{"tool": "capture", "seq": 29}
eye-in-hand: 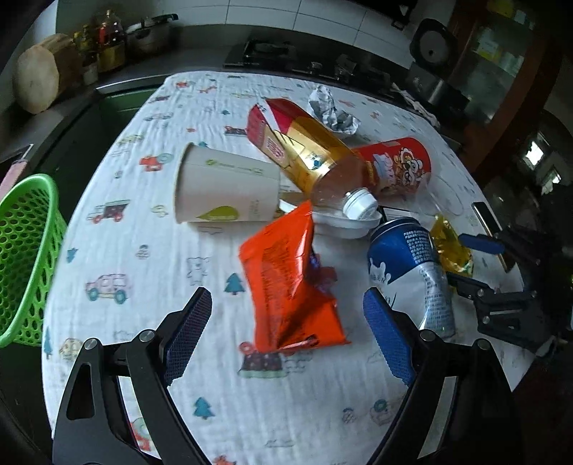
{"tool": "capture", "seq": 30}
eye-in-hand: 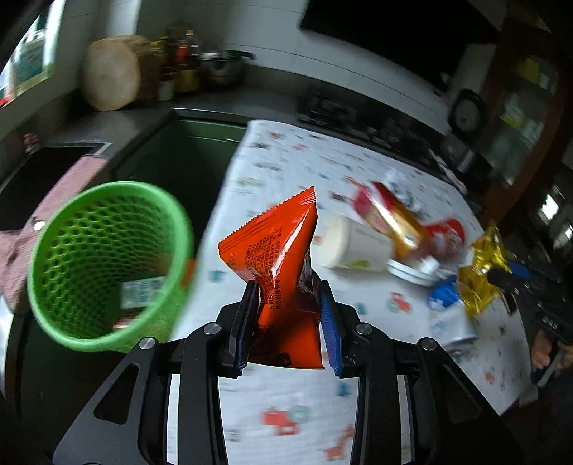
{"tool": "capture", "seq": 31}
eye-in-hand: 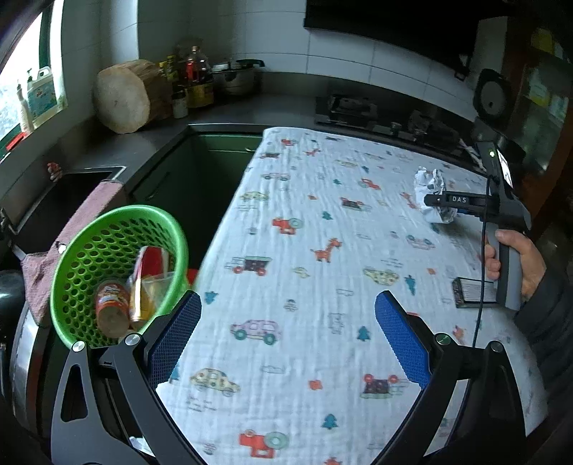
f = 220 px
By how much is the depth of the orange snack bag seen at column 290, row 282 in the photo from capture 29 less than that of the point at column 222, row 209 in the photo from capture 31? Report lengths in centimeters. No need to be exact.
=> 80
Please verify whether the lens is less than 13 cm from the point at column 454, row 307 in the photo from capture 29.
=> no
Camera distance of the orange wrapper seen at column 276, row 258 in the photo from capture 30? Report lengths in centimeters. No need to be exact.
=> 10
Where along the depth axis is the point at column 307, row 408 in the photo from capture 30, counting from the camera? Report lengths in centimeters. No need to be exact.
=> 17
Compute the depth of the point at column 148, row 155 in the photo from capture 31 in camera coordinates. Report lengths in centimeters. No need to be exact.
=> 51
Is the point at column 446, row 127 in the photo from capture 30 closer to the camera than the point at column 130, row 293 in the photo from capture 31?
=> no
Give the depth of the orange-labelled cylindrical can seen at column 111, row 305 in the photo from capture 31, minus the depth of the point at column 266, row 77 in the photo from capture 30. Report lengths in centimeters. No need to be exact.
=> -71
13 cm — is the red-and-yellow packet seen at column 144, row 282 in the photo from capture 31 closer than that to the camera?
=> no
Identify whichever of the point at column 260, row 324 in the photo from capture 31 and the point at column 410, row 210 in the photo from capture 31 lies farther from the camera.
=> point at column 410, row 210 in the photo from capture 31
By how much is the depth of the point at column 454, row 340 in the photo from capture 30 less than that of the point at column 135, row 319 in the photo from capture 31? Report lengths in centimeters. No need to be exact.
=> 6
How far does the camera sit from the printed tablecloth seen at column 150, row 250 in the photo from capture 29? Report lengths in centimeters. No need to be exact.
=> 17
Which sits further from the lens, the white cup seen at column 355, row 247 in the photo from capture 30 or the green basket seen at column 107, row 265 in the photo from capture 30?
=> green basket
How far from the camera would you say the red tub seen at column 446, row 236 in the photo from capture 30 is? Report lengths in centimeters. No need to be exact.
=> 31
